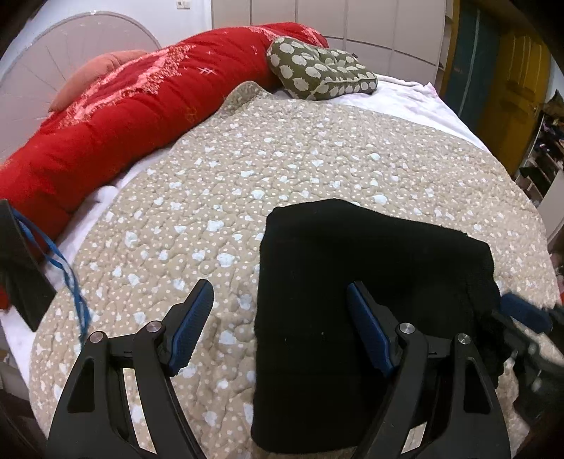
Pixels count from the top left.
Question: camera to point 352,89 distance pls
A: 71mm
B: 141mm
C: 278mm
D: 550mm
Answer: D

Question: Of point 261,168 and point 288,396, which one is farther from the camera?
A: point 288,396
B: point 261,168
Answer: B

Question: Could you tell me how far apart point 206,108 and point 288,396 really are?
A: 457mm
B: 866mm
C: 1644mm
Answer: A

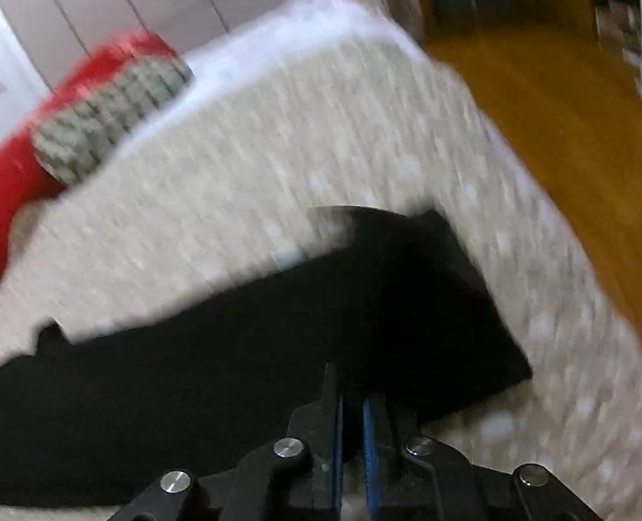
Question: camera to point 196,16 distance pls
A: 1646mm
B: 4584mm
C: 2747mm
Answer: A

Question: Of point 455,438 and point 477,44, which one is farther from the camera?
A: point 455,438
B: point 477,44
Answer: B

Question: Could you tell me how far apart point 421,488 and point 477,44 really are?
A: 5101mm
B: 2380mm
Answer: B

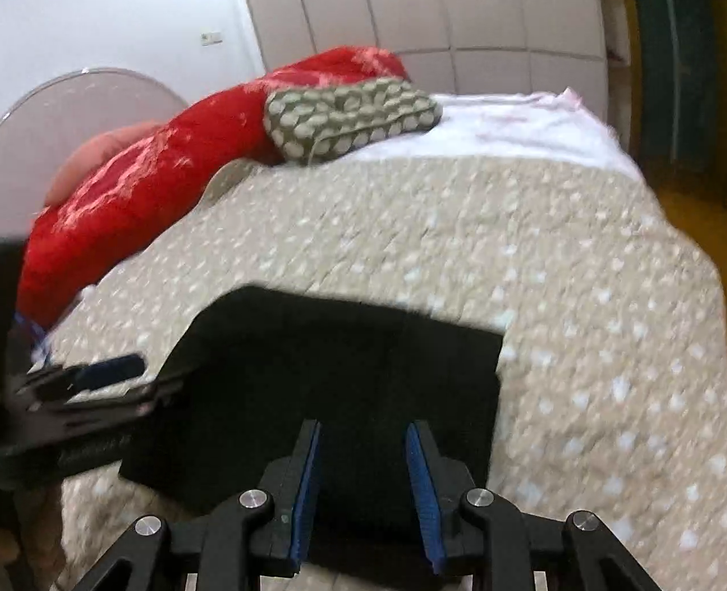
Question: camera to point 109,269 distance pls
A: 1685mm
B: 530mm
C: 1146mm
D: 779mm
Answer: B

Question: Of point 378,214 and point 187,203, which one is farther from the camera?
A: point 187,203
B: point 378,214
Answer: A

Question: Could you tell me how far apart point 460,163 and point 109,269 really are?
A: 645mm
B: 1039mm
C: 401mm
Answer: A

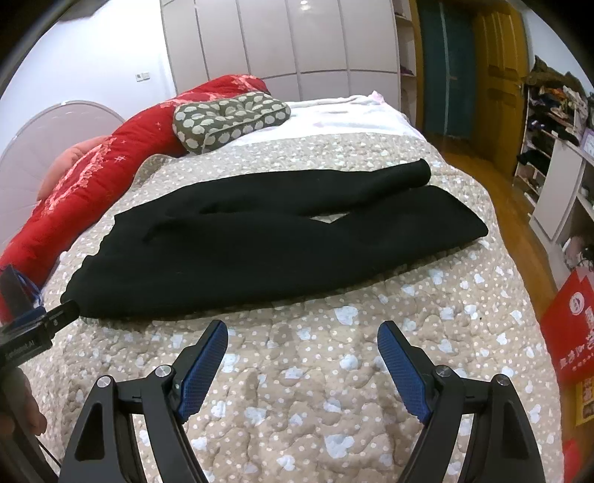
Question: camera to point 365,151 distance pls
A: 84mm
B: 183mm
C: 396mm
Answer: C

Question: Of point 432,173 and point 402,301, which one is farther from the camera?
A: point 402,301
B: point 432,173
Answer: B

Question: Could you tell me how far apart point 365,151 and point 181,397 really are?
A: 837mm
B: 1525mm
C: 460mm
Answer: C

